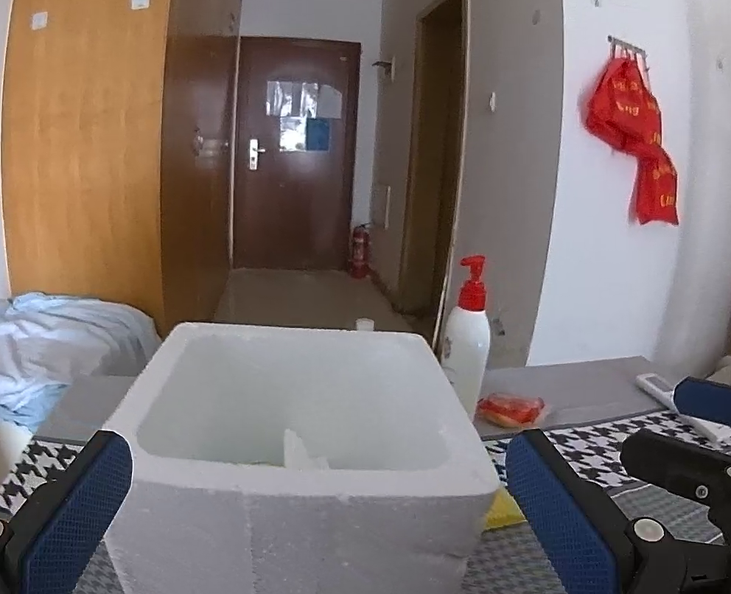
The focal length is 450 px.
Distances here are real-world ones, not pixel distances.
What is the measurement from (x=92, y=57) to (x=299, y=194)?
2773 mm

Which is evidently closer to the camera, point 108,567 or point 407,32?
point 108,567

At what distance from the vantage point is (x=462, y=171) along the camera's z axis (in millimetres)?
2152

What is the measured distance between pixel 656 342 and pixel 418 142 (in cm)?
184.8

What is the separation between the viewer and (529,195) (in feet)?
5.163

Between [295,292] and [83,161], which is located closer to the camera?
[83,161]

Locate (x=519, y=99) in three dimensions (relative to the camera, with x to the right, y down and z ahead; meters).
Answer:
(0.616, -0.767, 1.588)

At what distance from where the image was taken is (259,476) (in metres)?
0.168

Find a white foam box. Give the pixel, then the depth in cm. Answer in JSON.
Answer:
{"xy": [300, 495], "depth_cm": 16.1}

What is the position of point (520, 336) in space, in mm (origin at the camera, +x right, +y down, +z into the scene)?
(590, 147, 1649)

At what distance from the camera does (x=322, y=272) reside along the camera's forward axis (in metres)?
3.976

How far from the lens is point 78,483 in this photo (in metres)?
0.074

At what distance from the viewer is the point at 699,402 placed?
0.568 feet

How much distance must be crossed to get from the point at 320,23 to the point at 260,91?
823 millimetres

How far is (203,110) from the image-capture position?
1959 millimetres

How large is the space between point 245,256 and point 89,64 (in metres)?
2.843

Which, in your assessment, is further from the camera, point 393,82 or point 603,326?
point 393,82

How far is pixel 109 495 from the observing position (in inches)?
3.33
